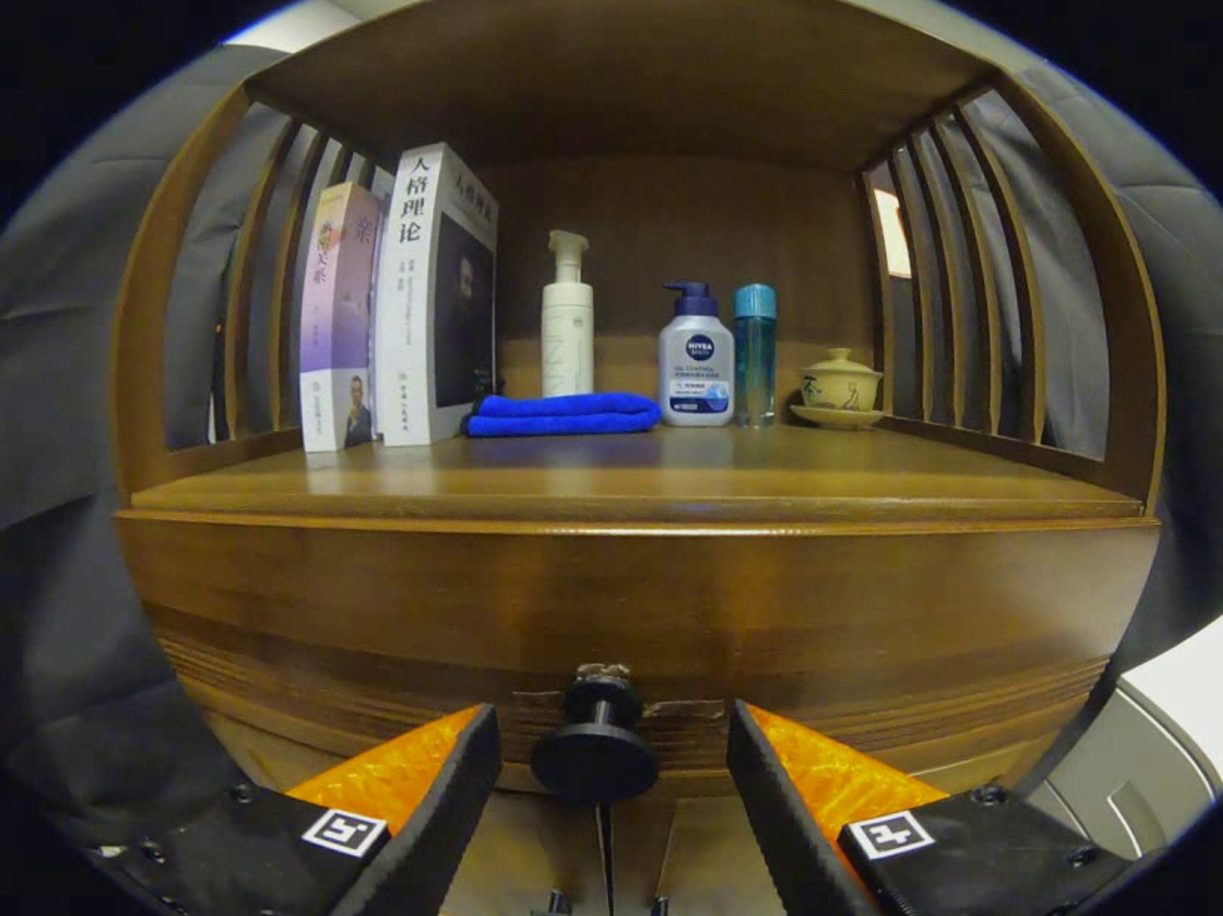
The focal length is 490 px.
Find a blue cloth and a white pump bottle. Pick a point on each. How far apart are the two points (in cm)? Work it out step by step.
Blue cloth: pixel (598, 412), depth: about 32.7 cm
White pump bottle: pixel (565, 294), depth: about 35.1 cm
Offset in the image plane: about 12.9 cm
Depth offset = 35.1 - 32.7 = 2.4 cm
Total distance = sqrt(offset in the image plane^2 + depth offset^2) = sqrt(12.9^2 + 2.4^2) = 13.1 cm
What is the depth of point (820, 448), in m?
0.26
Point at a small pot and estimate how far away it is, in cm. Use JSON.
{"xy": [835, 383], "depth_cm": 37.2}
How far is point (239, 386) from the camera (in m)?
0.24
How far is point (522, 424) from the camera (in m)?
0.31
